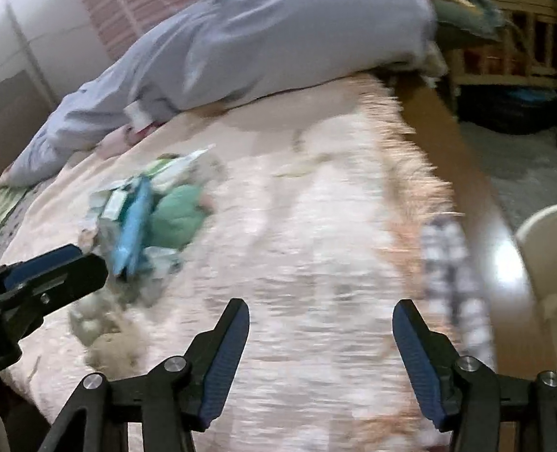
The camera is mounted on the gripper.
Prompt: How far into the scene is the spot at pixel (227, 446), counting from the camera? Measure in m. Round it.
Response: Roughly 0.15 m.

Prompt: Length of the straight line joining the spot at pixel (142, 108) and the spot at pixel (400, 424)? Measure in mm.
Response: Estimated: 656 mm.

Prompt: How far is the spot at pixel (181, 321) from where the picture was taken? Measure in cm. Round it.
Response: Roughly 24 cm from the viewpoint.

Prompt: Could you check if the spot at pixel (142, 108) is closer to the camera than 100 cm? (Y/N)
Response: Y

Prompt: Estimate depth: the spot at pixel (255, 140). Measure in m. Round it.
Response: Maybe 0.40 m.

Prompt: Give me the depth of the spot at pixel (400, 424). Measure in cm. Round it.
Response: 12 cm or so.

